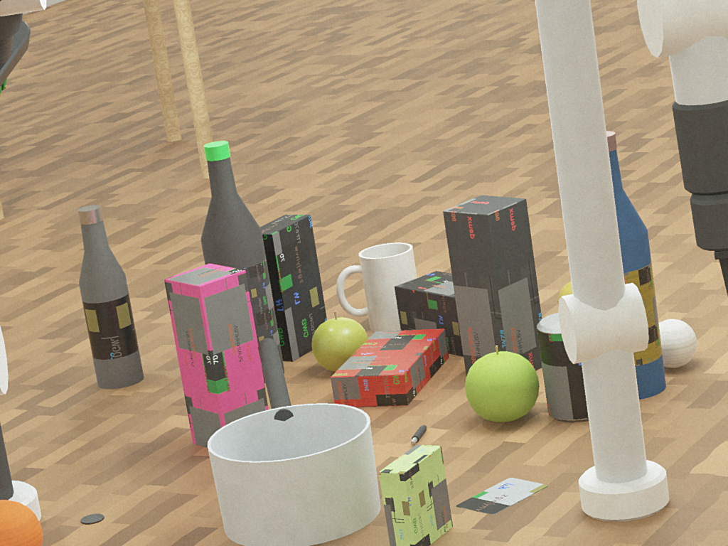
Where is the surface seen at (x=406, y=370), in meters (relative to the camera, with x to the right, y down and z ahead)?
(0.050, 0.114, 2.736)

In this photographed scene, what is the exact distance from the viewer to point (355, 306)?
3.17m

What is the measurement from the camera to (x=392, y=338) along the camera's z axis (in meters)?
2.87

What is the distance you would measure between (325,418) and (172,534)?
0.667 feet

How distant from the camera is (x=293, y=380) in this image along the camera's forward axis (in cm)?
288.9

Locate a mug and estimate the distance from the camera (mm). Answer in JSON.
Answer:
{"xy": [380, 283], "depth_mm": 3009}

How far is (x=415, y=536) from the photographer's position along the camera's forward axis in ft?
7.49

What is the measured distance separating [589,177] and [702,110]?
501 mm

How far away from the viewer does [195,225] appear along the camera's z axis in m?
3.76

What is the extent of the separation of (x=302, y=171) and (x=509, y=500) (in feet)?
5.56

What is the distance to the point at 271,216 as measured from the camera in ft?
12.26

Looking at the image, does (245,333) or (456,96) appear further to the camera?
(456,96)

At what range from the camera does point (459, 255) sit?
275.1cm

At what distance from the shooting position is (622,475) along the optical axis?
90.45 inches

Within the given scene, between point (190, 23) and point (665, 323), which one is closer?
point (665, 323)

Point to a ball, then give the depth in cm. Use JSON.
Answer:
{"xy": [677, 343], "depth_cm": 269.1}

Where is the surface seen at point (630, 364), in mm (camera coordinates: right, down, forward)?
(261, 89, 2279)

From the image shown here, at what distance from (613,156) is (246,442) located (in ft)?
1.70

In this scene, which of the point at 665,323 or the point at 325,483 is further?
the point at 665,323
